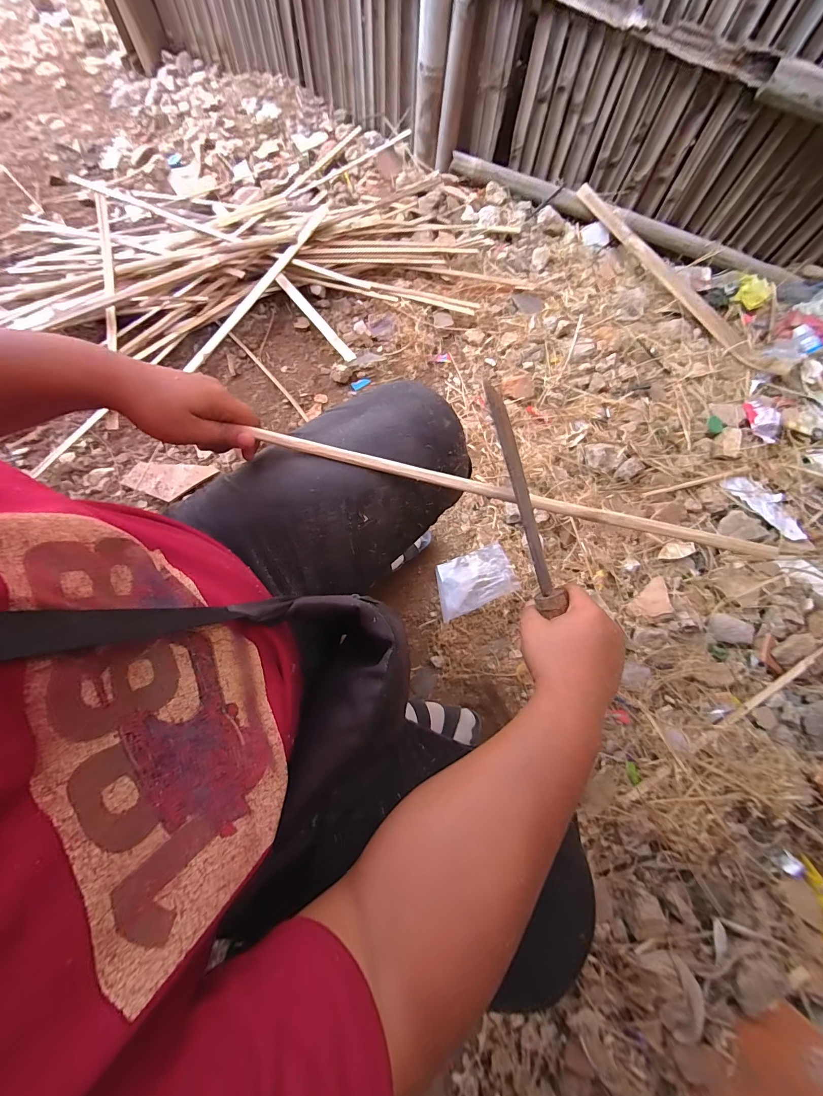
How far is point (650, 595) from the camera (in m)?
0.742
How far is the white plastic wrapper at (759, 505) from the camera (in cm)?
83.8
